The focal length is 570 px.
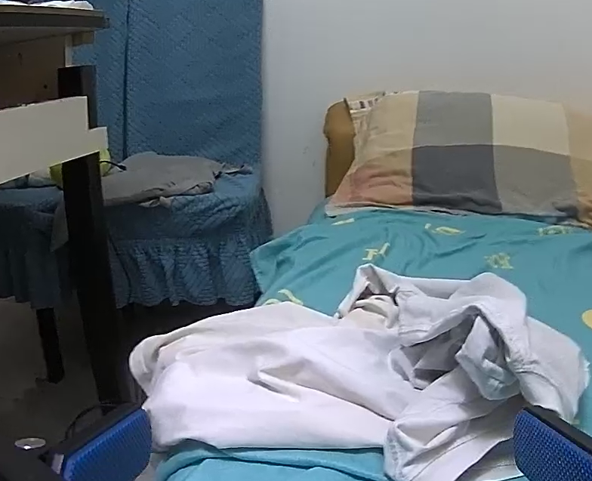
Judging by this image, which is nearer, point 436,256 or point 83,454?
point 83,454

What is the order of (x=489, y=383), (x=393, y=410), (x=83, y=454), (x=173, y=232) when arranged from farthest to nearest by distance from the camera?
(x=173, y=232), (x=393, y=410), (x=489, y=383), (x=83, y=454)

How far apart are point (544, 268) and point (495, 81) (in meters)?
0.779

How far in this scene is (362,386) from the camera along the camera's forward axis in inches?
17.72

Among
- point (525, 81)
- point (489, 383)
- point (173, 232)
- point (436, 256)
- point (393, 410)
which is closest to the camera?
point (489, 383)

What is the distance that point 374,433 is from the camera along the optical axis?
0.414m

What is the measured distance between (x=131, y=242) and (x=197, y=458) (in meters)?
0.800

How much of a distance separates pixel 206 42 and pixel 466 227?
893 millimetres

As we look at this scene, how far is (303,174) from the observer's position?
158.1 centimetres

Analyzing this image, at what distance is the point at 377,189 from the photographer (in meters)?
1.161

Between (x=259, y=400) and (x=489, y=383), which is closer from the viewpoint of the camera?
(x=489, y=383)

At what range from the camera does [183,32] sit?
4.768 feet

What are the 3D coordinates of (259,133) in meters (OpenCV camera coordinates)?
(-0.100, -0.289, 1.504)

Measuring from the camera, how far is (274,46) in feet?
4.922

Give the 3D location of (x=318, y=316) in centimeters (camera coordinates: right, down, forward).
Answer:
(2.3, 8.0, 58.8)

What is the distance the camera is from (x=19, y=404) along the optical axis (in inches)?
45.92

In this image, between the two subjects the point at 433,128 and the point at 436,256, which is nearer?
the point at 436,256

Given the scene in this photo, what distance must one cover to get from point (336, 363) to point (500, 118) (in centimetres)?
94.3

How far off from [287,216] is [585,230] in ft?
2.836

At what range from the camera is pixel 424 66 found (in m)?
1.431

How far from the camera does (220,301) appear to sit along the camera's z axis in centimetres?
123.4

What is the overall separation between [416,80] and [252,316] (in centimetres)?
105.3

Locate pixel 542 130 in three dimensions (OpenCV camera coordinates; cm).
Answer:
(55.9, -25.9, 118.8)
